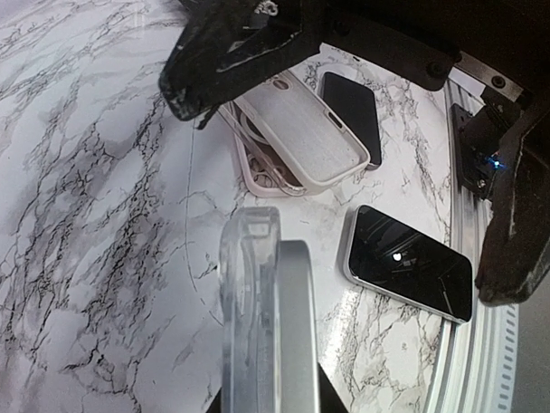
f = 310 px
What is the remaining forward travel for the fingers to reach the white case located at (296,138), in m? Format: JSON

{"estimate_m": 0.192}

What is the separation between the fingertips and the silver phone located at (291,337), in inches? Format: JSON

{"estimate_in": 1.9}

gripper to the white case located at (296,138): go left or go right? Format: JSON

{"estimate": "right"}

